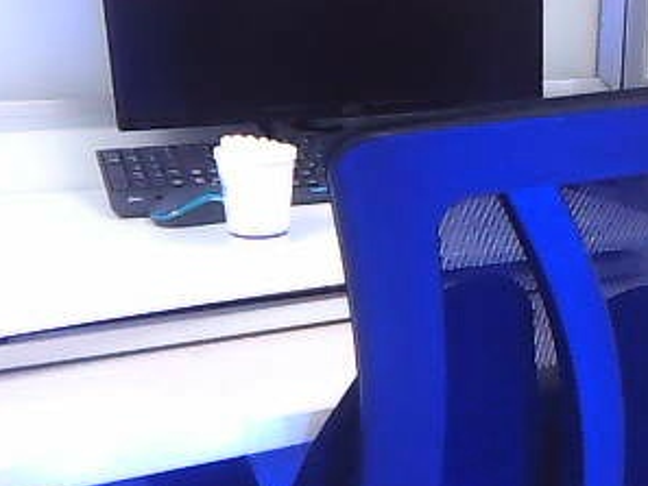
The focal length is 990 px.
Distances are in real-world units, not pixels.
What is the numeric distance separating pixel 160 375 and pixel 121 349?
5.4 cm

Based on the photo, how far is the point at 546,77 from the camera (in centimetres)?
147.0

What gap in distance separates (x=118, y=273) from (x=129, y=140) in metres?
0.364

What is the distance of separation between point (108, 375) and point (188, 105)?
1.416ft

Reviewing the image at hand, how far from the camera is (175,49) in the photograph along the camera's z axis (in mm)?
1131

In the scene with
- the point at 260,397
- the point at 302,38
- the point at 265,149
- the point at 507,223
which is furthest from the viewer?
the point at 302,38

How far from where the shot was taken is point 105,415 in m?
0.740

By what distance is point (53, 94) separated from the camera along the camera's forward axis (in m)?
1.201

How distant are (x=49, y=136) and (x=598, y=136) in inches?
35.23

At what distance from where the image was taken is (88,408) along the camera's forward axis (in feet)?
2.471

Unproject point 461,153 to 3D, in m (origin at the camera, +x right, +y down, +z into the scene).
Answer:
(0.055, -0.036, 0.397)

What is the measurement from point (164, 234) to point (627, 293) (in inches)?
22.82

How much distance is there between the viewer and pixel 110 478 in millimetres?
705

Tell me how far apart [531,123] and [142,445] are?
1.370ft

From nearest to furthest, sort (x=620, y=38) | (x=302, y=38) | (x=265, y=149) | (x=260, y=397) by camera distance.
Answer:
(x=260, y=397), (x=265, y=149), (x=302, y=38), (x=620, y=38)

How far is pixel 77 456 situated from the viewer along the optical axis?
69.5 centimetres

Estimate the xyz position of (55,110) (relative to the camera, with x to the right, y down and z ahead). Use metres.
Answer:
(-0.303, -0.151, 1.191)

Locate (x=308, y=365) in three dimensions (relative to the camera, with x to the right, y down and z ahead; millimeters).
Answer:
(-12, 100, 815)

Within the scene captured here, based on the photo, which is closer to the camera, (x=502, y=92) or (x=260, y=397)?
(x=260, y=397)

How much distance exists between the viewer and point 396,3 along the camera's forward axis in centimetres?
120.3

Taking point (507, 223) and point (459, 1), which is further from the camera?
point (459, 1)

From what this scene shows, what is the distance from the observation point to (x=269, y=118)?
1.187 metres

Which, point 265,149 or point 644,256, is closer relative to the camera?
point 644,256
